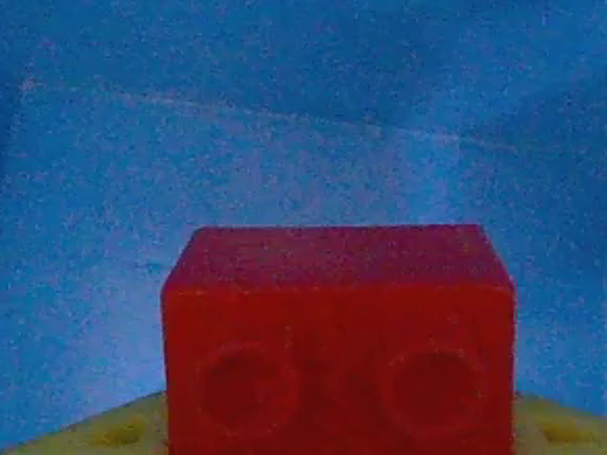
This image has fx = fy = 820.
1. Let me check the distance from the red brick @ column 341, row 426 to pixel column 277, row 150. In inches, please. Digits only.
4
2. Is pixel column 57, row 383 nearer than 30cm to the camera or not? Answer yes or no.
yes
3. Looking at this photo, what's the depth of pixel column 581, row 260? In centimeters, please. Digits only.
16
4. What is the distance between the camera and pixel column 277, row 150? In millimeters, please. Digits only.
166
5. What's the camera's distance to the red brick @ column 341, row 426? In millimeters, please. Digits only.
76
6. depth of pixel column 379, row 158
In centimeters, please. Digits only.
17
